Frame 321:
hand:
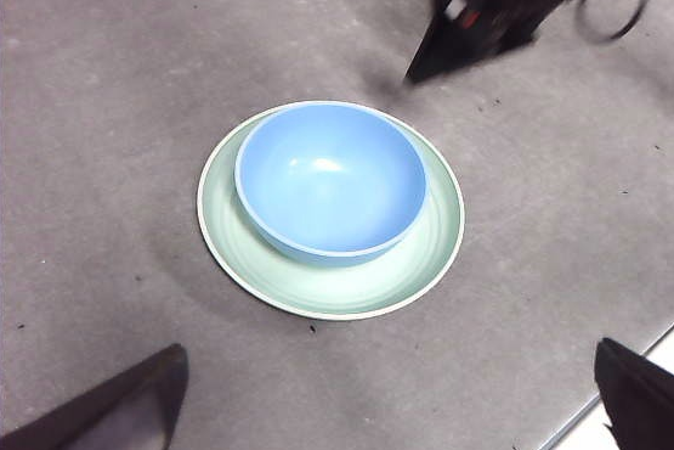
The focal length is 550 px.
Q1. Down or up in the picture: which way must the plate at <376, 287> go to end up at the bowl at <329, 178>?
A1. Up

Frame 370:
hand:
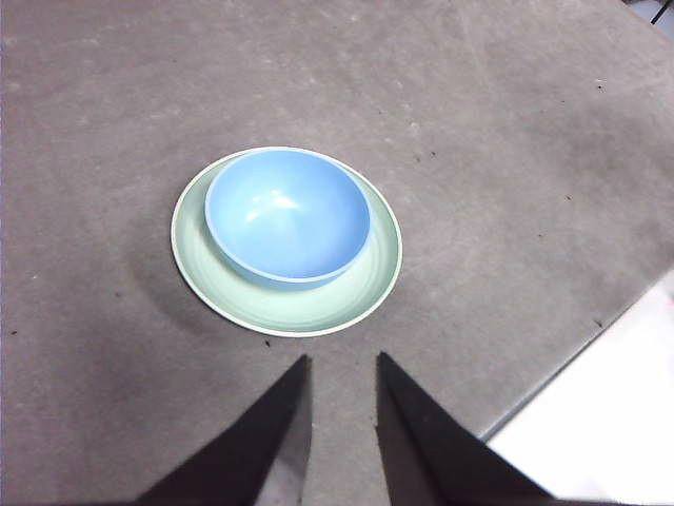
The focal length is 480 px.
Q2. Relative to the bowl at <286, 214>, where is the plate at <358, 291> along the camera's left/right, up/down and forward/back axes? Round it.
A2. Right 3 inches, down 3 inches, back 1 inch

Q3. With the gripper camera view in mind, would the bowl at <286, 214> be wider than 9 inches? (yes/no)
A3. No

